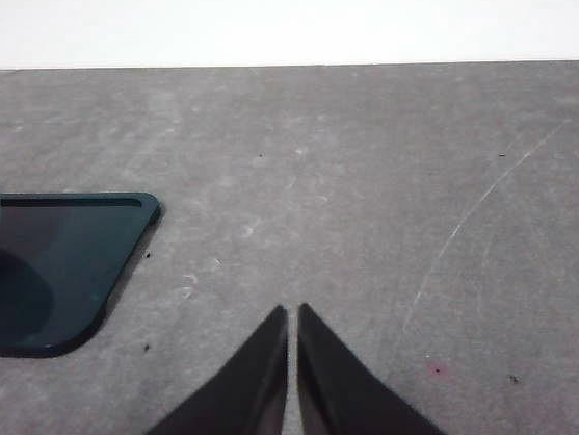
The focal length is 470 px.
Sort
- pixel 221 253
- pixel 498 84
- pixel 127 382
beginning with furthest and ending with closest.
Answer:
1. pixel 498 84
2. pixel 221 253
3. pixel 127 382

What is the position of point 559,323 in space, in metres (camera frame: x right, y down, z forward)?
(0.151, 0.059, 0.265)

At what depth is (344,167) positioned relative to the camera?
426 mm

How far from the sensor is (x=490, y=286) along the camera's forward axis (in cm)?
29.2

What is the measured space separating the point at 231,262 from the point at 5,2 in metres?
0.60

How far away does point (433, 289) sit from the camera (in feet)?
0.96

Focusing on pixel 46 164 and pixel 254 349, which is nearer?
pixel 254 349

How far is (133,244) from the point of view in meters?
0.34

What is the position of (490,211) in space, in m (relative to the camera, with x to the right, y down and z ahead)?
(0.152, -0.004, 0.357)

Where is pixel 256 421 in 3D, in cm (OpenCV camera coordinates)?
(-0.5, 3.4, 7.8)

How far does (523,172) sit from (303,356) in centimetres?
36.8

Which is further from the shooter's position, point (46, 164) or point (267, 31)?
point (267, 31)

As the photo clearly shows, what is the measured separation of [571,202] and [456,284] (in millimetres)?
142

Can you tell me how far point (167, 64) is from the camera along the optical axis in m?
0.69

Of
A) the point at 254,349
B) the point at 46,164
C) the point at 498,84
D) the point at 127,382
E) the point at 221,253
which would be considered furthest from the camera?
the point at 498,84

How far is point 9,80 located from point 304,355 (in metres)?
0.75

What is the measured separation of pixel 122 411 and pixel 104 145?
0.33 m

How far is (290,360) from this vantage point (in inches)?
9.91

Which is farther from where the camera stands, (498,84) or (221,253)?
(498,84)

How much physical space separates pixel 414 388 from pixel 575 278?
0.14 m

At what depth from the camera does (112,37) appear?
681mm

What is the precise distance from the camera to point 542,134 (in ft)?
1.51

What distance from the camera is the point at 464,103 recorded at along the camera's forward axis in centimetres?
53.6
